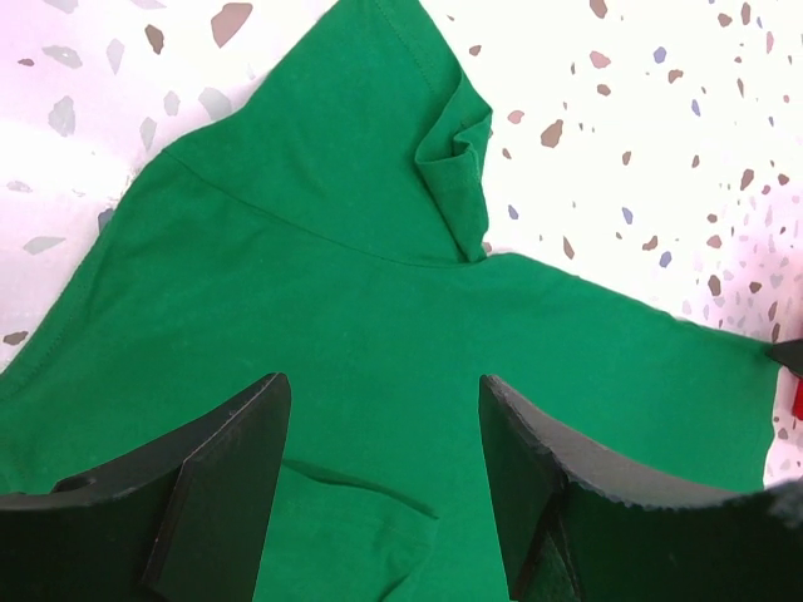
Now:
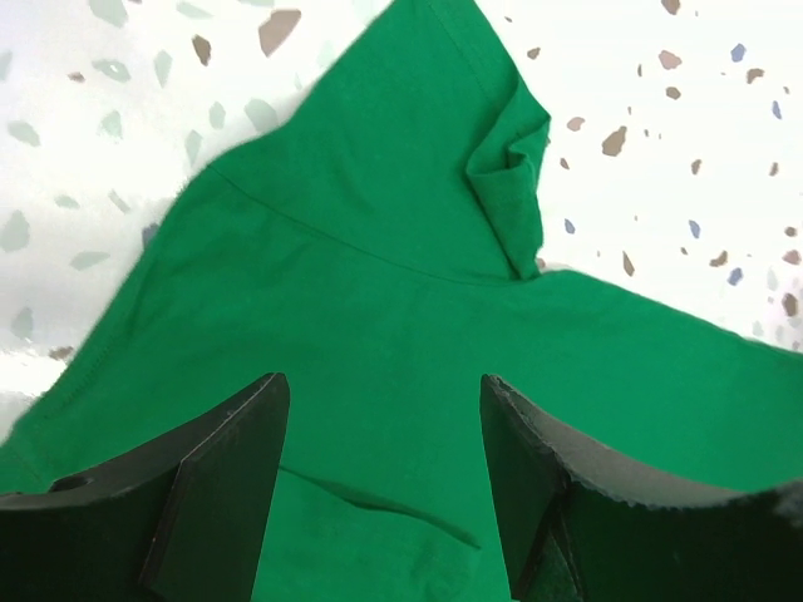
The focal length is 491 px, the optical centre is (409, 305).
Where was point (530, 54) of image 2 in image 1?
[471, 51]
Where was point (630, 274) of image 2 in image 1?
[570, 257]
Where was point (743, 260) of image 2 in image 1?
[672, 244]
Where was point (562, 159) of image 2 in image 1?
[504, 150]
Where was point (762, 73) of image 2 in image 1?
[681, 74]
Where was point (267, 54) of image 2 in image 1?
[220, 45]
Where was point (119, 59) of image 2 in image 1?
[71, 46]
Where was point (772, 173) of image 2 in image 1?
[694, 165]
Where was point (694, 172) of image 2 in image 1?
[625, 163]
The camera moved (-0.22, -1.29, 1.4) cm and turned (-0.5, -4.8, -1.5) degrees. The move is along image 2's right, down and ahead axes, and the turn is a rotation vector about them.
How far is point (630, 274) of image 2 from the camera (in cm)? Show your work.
Match in image 1: (570, 257)
Lens distortion: small
Corrected for the turn = (570, 257) rotated by (0.5, 4.8, 1.5) degrees = (618, 256)
Shift in y = 256 - 274 = -18 px
Pixels from centre = 256 - 305 = -49 px
Depth = (focal length · move down - pixels from centre · move ahead) / shift = (491 · (-1.29) - (-49) · 1.4) / (-18) = (-633.39 - (-68.6)) / (-18) = -564.79 / (-18) = 31.4 cm
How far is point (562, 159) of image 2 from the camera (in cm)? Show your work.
Match in image 1: (504, 150)
Lens distortion: small
Corrected for the turn = (504, 150) rotated by (0.5, 4.8, 1.5) degrees = (552, 145)
Shift in y = 145 - 159 = -14 px
Pixels from centre = 145 - 305 = -160 px
Depth = (focal length · move down - pixels from centre · move ahead) / shift = (491 · (-1.29) - (-160) · 1.4) / (-14) = (-633.39 - (-224)) / (-14) = -409.39 / (-14) = 29.2 cm
